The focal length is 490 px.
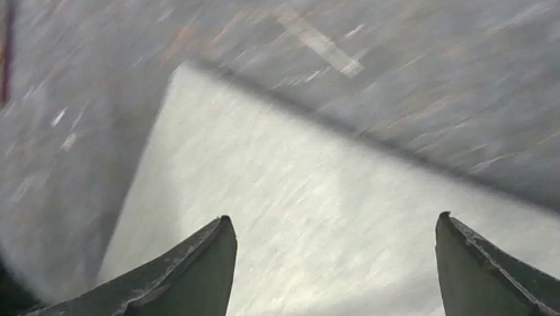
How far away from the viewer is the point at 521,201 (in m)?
0.214

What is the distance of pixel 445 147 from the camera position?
0.235 metres

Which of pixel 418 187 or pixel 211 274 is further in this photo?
pixel 418 187

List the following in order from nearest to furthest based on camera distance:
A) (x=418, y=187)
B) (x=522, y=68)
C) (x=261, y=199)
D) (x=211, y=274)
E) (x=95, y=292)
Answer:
(x=95, y=292), (x=211, y=274), (x=522, y=68), (x=418, y=187), (x=261, y=199)

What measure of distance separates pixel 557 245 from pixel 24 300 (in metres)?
0.313

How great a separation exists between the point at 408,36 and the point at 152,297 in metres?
0.205

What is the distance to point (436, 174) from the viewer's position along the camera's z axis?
0.236 m

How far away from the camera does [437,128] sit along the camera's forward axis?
0.238 m

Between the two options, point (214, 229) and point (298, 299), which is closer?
point (214, 229)

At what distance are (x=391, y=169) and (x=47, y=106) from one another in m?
0.288

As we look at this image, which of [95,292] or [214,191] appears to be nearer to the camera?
[95,292]

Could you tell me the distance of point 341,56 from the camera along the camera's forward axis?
0.270m

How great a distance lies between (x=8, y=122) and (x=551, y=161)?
41.2cm

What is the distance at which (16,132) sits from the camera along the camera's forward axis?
0.425 m

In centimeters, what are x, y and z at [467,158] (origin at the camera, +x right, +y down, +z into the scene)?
(9.2, 0.0, 22.9)

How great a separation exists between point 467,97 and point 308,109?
3.51 inches

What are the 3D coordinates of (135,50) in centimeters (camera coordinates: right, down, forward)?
(-9.9, -7.5, 35.8)

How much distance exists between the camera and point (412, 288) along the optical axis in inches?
9.37

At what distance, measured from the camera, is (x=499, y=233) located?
21.8cm

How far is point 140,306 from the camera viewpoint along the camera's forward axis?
8.4cm

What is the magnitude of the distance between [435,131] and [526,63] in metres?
0.053

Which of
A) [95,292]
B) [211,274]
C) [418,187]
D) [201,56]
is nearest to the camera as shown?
[95,292]

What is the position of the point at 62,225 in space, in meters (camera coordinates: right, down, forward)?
(-0.161, 0.051, 0.385)
